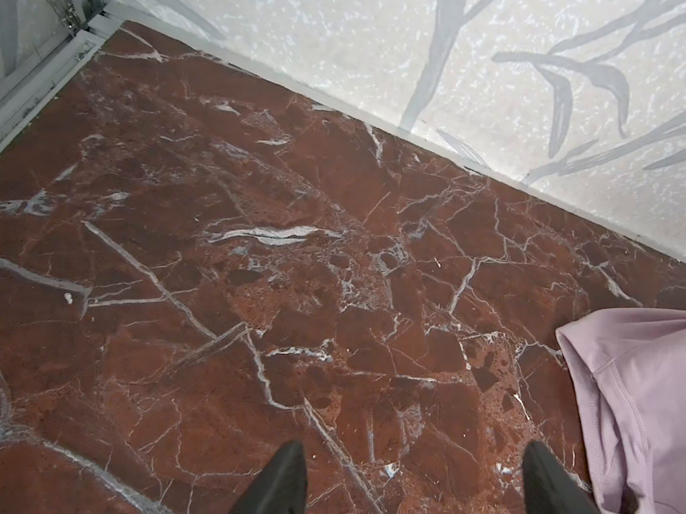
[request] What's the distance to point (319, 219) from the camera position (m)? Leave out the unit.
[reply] 0.415
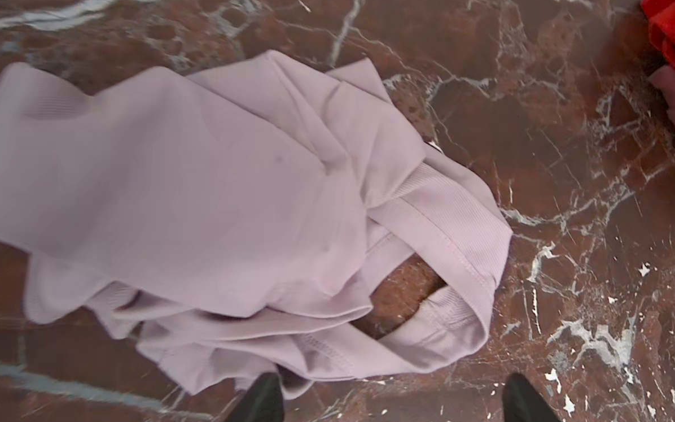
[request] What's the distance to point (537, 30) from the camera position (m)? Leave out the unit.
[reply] 0.362
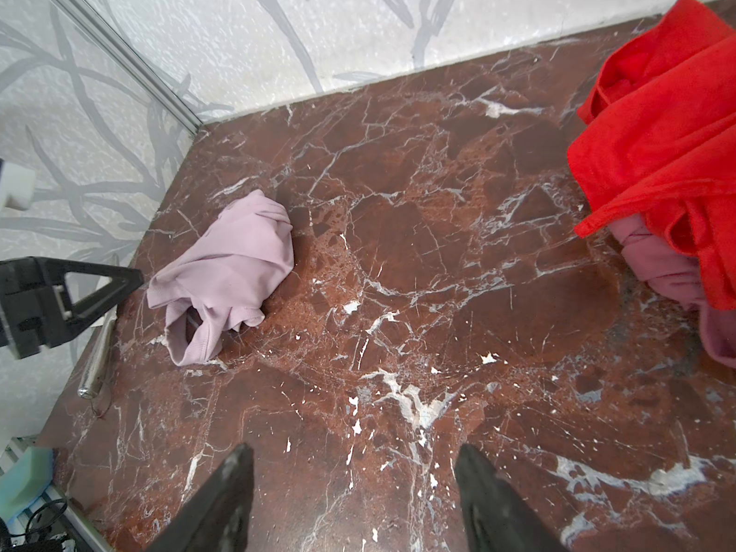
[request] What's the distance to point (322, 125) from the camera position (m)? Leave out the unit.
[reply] 0.546
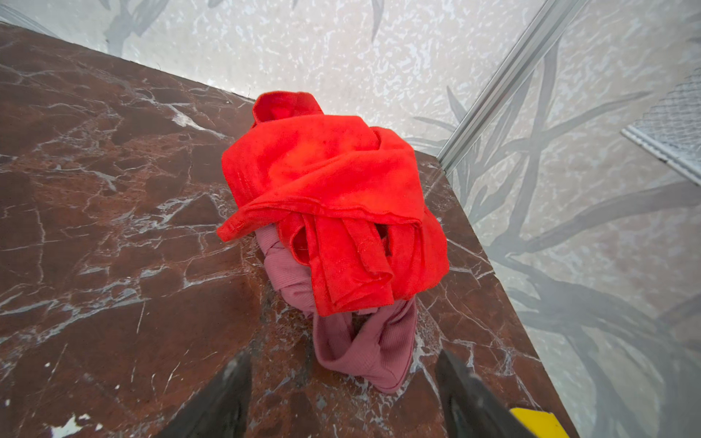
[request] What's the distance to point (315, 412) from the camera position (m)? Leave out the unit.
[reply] 0.177
